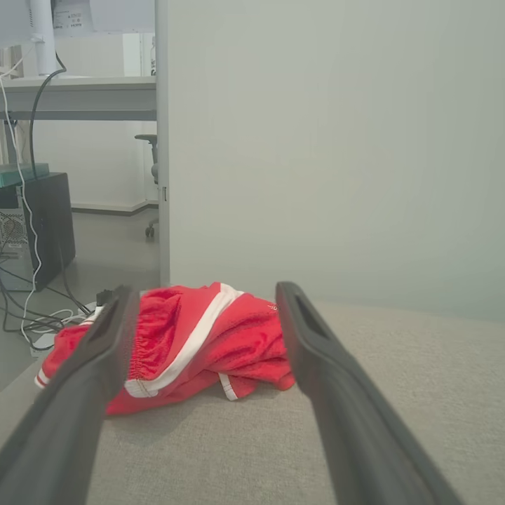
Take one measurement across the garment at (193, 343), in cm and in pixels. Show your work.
True size ≈ 9.6 cm
Edges: (186, 287), (200, 390)
Size in pixels = √((200 − 186)² + (390 − 287)²) = 104 px
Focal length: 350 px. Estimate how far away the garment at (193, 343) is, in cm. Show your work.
Depth = focal length × true size ÷ size in pixels = 350 × 9.6 ÷ 104 = 32.3 cm
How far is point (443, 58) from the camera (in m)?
0.65
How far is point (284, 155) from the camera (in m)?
0.77
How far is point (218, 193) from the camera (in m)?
0.82
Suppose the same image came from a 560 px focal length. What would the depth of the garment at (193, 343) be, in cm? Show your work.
Depth = focal length × true size ÷ size in pixels = 560 × 9.6 ÷ 104 = 51.7 cm
